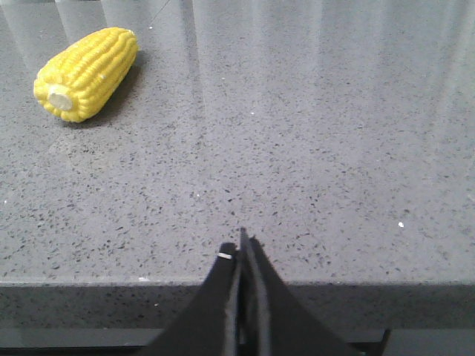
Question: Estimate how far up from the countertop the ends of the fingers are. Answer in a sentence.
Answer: The drop is 4.4 cm.

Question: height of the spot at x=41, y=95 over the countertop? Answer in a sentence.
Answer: It's 2.9 cm up.

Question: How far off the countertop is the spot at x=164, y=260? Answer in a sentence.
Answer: It's 0.0 cm up.

